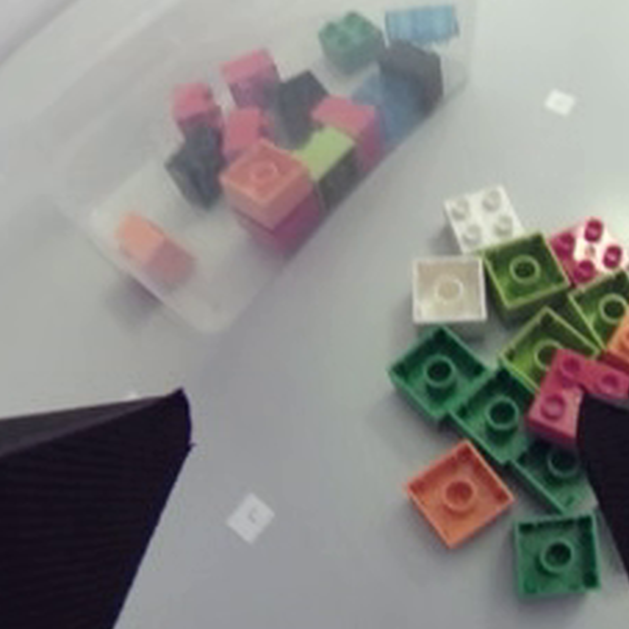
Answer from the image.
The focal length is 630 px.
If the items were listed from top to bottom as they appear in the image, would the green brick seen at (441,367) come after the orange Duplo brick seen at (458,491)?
no

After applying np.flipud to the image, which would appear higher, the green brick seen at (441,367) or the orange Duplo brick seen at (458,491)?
the orange Duplo brick

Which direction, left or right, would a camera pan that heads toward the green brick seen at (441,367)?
right

